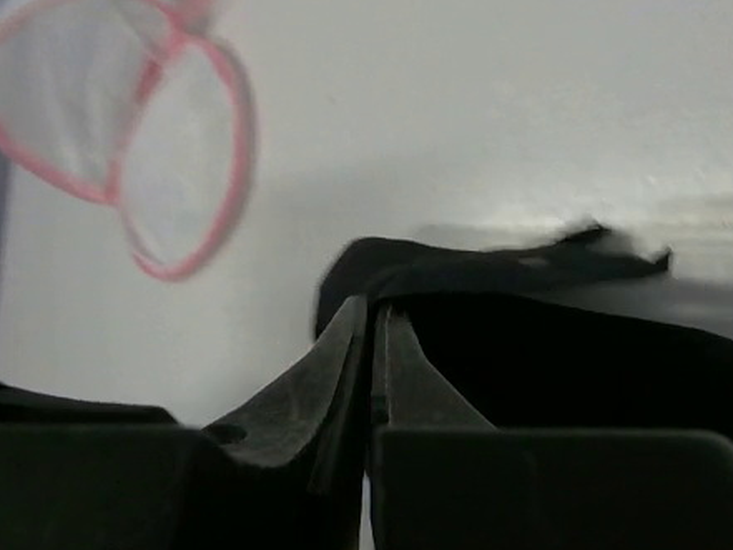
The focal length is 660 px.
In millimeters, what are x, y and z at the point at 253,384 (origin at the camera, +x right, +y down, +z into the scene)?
(-66, 63, 390)

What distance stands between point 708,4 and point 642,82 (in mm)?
34

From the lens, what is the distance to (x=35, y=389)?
0.62 meters

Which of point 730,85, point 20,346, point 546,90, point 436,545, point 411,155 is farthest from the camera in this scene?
point 20,346

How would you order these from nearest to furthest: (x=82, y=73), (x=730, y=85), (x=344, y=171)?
(x=730, y=85)
(x=344, y=171)
(x=82, y=73)

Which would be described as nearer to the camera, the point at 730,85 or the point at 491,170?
the point at 730,85

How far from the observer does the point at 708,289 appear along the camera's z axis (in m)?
0.21

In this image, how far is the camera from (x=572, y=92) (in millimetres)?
257

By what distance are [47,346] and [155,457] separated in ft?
2.12

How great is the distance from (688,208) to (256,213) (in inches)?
10.04

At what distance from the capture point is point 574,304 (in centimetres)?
24.7

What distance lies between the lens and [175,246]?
0.46 meters

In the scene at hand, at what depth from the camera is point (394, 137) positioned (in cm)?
32.6

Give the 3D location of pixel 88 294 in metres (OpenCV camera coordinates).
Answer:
(-0.233, 0.016, 0.561)

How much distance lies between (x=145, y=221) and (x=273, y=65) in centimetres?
16.8

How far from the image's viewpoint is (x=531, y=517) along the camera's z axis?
0.103ft

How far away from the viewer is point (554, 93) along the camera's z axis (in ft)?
0.86

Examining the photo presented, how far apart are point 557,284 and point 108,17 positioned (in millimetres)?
380

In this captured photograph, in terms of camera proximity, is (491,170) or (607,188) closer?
(607,188)

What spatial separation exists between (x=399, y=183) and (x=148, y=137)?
25.4 centimetres

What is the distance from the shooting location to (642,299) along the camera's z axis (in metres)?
0.23

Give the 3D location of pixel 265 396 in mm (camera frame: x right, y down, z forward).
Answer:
(-14, 17, 94)

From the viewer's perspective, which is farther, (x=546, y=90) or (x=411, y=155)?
(x=411, y=155)
